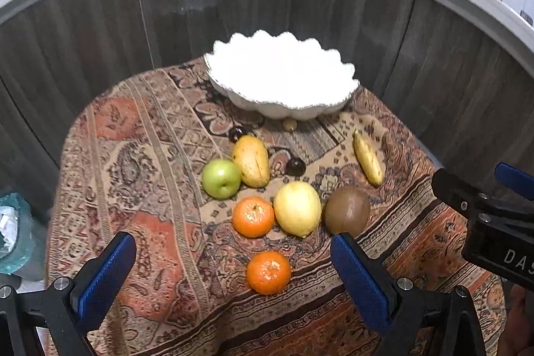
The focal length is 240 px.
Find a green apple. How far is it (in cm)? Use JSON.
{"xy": [219, 174], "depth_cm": 27.8}
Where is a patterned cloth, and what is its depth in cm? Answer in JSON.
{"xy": [185, 333], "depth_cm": 19.7}
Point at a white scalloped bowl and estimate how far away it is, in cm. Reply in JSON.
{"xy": [279, 77], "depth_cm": 46.3}
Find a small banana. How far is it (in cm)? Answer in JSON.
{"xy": [365, 153], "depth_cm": 31.3}
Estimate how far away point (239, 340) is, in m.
0.194
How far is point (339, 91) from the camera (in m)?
0.398
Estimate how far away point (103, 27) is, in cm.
42.4
